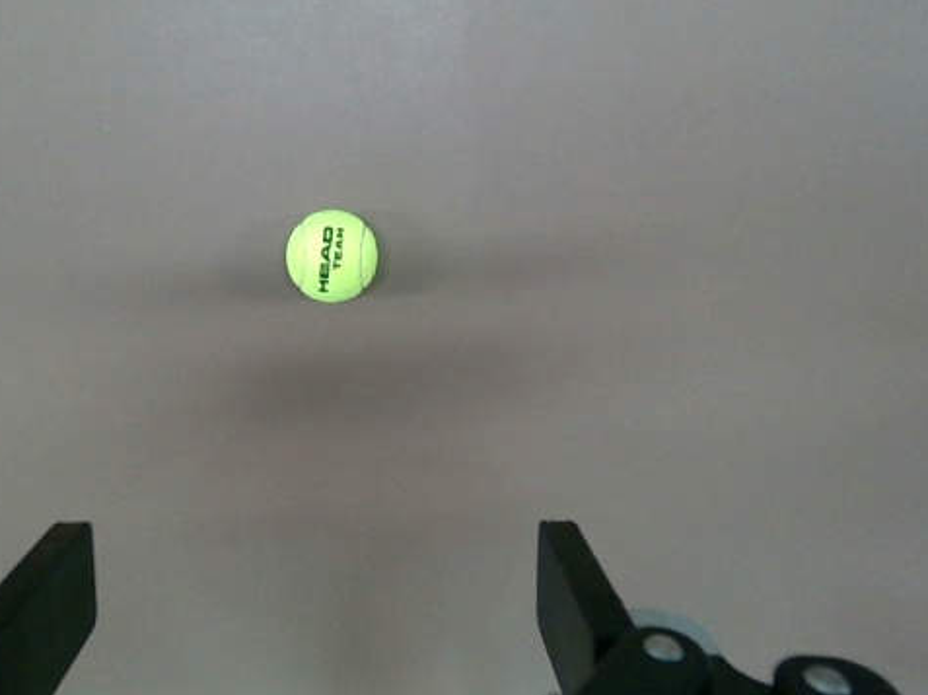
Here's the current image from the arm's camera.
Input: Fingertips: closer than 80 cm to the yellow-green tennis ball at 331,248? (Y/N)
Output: Y
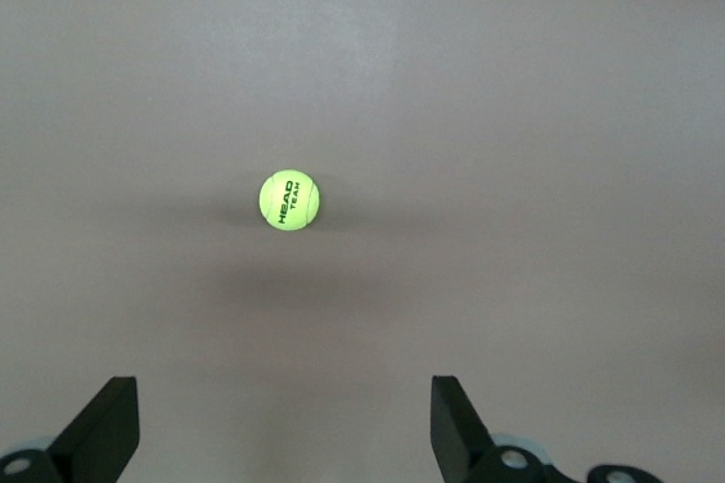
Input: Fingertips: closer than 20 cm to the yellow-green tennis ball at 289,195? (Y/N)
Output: N
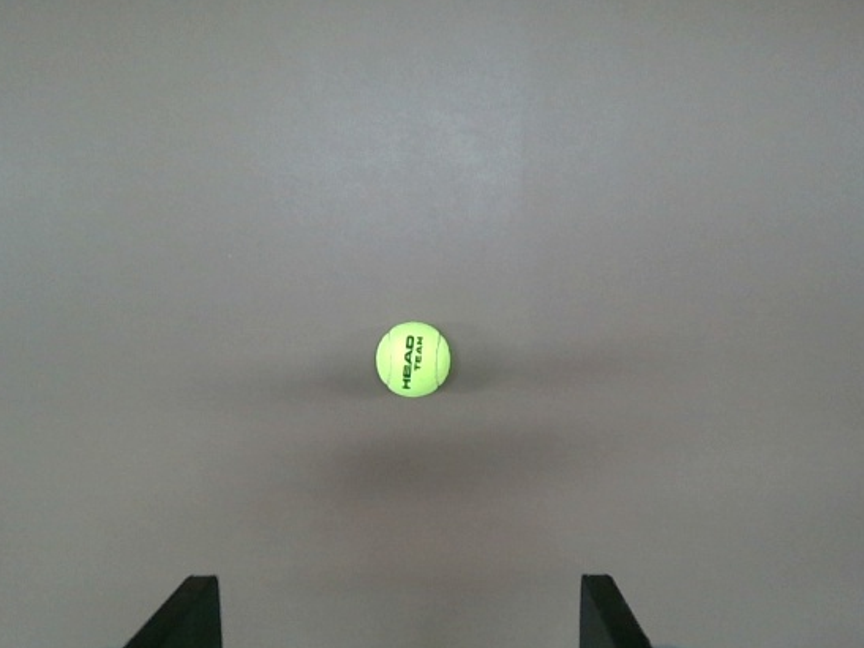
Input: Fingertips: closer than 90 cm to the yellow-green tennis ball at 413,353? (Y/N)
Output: Y
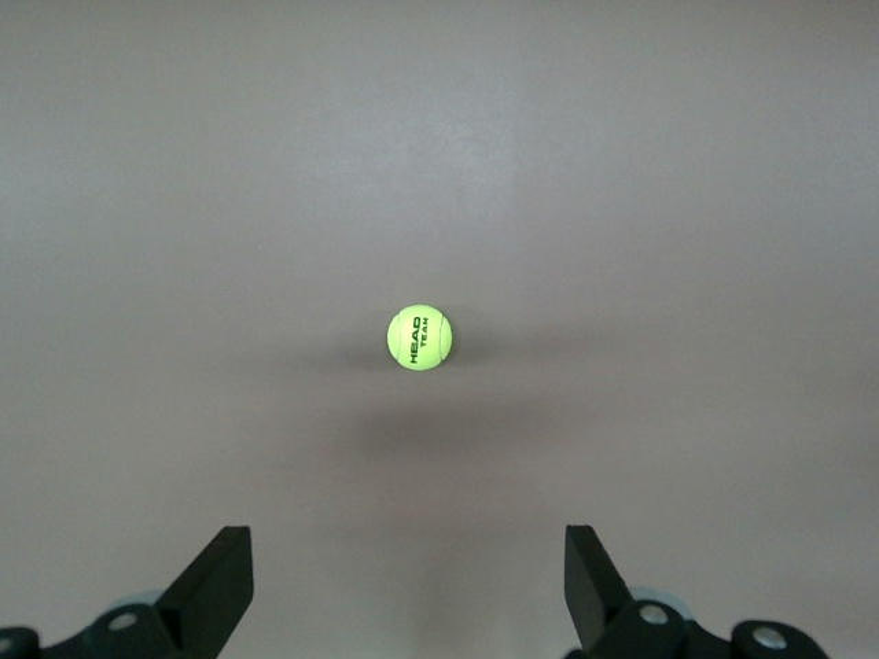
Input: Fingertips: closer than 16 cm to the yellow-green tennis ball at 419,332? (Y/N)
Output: N
